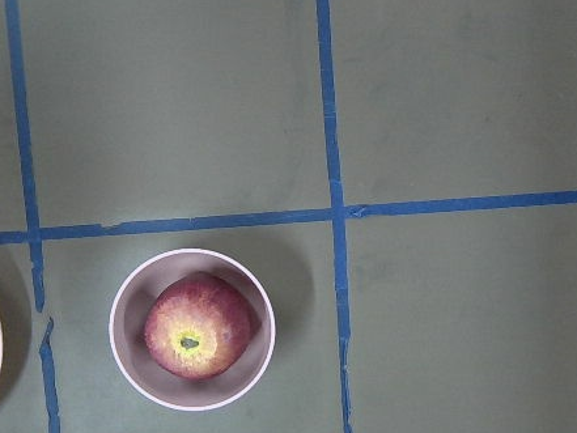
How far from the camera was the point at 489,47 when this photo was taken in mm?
472

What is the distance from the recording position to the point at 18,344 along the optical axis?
50.9 cm

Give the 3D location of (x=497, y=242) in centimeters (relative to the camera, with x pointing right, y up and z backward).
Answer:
(16.9, -2.1, -48.0)

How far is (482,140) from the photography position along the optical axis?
47.7 cm

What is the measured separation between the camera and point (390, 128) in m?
0.481

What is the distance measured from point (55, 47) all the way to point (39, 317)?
0.708 feet

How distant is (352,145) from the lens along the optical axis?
483mm

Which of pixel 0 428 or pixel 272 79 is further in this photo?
pixel 0 428

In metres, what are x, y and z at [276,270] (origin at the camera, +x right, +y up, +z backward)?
(-0.009, -0.044, -0.496)

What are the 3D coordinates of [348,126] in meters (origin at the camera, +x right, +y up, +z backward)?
(0.048, 0.071, -0.483)

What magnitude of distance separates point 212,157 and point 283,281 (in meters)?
0.115

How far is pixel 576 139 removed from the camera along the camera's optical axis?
47.3cm

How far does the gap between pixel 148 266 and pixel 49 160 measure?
0.121 meters

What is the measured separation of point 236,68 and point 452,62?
0.169 m

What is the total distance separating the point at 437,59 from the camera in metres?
0.475

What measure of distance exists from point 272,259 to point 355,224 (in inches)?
2.87

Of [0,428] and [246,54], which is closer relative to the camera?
[246,54]

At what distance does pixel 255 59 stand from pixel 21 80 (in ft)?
0.605

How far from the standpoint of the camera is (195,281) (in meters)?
0.469

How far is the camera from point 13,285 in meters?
0.506
